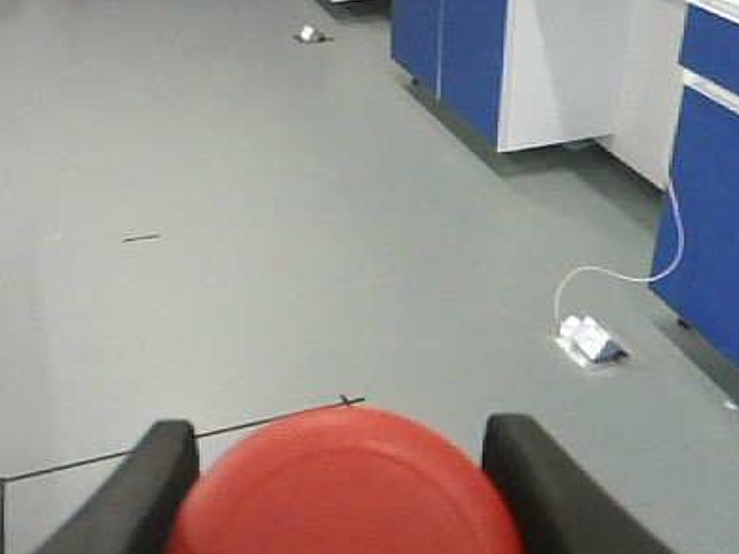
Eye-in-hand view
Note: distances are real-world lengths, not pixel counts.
- Please determine how far apart point (506, 285) and point (445, 65) are.
- The distance separating point (506, 285) and point (445, 65) is roughly 3ft.
- what is distance of point (445, 65) to the camera
- The z-distance from the camera to point (445, 65) is 9ft.
- quick check: point (506, 285) or point (487, 80) closer to cam?
- Of point (487, 80) and point (506, 285), the one nearer the lens is point (506, 285).
- Can you tell if point (266, 135) is closer to the camera than point (405, 344)? Reply YES or NO.
- NO
- how far away is point (428, 369) from the camera in this shot
- In this image, the depth of point (428, 369) is roughly 6ft.
